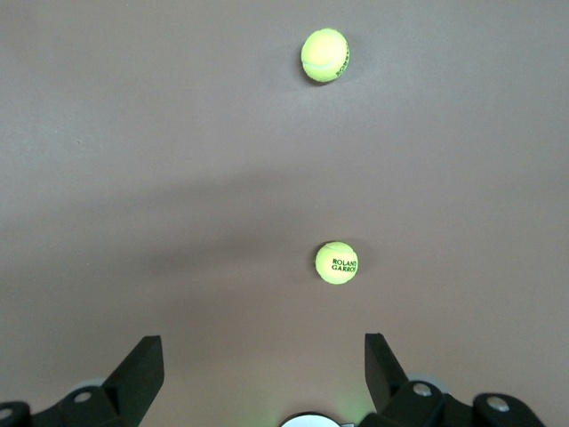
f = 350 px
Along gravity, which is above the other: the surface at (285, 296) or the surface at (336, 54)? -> The surface at (336, 54).
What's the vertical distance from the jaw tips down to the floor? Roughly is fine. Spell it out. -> Sixteen inches.
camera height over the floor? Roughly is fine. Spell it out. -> Twenty-two inches.
